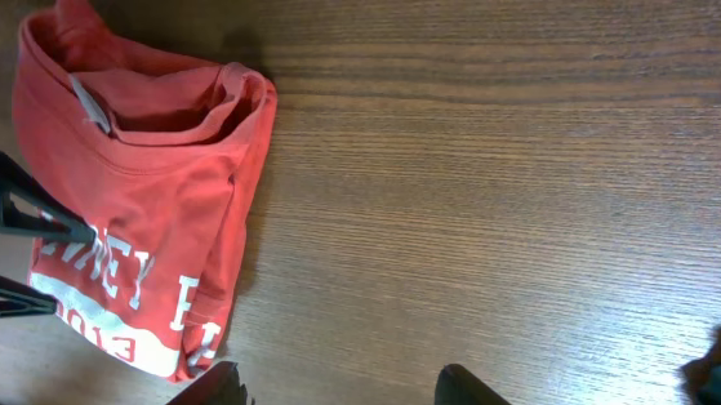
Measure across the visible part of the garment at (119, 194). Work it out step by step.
True span: about 21.2 cm
Edges: (86, 338), (153, 49)
Span in pixels = sqrt((153 - 86)^2 + (338 - 49)^2) = 297 px
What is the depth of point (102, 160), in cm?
26.1
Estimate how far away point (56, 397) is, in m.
0.419
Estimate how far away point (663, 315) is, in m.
0.215
